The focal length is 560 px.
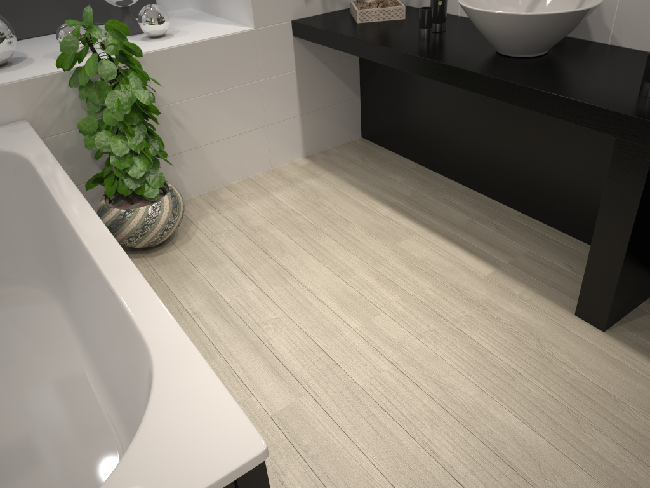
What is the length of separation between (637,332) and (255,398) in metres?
1.45

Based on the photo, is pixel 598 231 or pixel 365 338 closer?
pixel 598 231

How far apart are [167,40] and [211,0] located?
1.92 feet

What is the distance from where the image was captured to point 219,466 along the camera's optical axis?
0.99 metres

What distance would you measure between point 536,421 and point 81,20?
315cm

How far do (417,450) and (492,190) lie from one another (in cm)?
164

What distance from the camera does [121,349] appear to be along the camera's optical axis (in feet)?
5.12

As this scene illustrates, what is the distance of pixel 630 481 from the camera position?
1633 mm

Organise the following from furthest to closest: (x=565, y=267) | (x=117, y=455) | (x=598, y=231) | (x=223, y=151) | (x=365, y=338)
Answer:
(x=223, y=151)
(x=565, y=267)
(x=365, y=338)
(x=598, y=231)
(x=117, y=455)

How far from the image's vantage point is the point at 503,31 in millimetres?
2196

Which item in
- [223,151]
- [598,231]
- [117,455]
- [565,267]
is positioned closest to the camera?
[117,455]

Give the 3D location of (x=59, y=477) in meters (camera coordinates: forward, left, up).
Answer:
(1.70, 0.80, -0.76)

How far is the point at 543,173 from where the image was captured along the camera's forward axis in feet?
8.83

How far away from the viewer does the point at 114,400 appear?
74.5 inches

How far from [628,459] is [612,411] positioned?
18 centimetres

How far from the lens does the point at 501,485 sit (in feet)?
5.41

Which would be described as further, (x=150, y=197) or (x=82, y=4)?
(x=82, y=4)

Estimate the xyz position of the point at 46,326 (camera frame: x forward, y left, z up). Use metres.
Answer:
(2.32, 1.15, -0.41)

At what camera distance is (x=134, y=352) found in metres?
1.41

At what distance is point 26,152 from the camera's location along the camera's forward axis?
2238mm

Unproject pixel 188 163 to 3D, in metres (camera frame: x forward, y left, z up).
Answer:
(3.15, 0.76, 0.35)

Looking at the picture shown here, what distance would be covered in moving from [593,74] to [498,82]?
1.13ft

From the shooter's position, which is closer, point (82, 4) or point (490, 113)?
point (490, 113)
